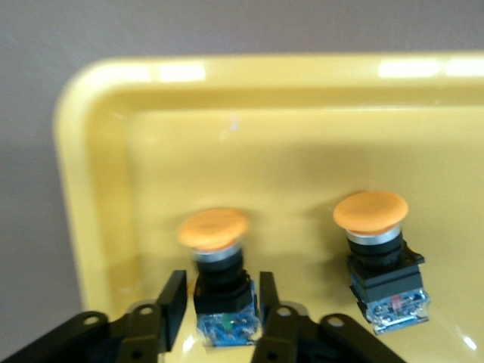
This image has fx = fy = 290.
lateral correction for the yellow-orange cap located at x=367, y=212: right 7.7 centimeters
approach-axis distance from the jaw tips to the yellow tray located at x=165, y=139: 1.8 centimeters
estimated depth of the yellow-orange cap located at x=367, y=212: 15.8 centimeters
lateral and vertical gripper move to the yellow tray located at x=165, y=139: left 3.5 centimeters, up 8.4 centimeters
